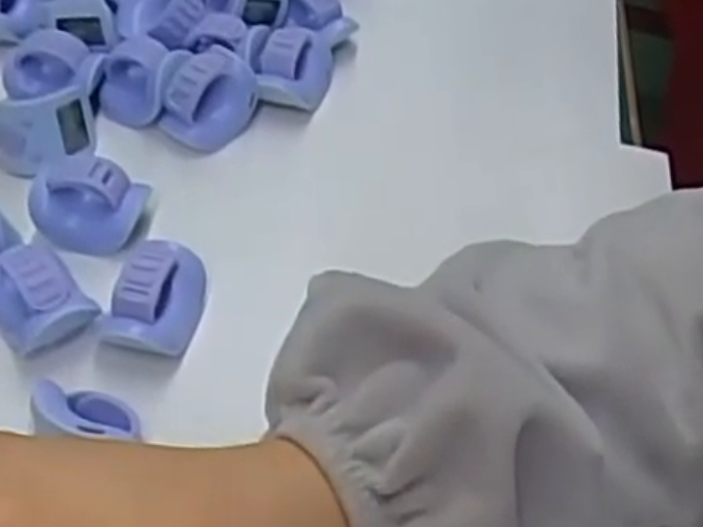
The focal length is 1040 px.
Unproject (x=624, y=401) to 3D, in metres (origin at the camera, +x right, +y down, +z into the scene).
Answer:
(0.070, 0.036, 0.271)

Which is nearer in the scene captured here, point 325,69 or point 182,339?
point 182,339

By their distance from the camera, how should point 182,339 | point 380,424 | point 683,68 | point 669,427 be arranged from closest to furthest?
point 380,424
point 669,427
point 182,339
point 683,68

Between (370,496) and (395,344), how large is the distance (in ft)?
0.12

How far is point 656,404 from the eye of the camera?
0.27 m

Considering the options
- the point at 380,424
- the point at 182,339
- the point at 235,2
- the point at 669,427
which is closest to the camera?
the point at 380,424

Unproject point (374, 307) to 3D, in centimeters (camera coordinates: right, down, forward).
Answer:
(0.6, 1.1, 26.2)

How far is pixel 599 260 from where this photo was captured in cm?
29.8

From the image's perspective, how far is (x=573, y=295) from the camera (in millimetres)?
285

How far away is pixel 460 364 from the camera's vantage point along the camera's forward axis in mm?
238

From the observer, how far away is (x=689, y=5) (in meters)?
1.19

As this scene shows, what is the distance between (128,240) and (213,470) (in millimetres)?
171

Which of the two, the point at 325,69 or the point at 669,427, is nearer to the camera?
the point at 669,427

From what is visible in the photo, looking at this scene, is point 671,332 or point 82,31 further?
point 82,31

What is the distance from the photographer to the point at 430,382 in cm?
24.6

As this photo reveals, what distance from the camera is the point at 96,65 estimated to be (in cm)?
44.1

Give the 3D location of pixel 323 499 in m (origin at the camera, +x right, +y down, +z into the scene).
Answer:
(-0.006, 0.053, 0.237)

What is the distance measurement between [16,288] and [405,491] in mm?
170

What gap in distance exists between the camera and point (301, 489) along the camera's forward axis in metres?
0.24

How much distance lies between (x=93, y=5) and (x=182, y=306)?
155 millimetres

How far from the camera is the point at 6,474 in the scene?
0.22m

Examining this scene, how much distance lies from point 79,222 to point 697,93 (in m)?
1.16

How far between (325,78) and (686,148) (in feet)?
3.71
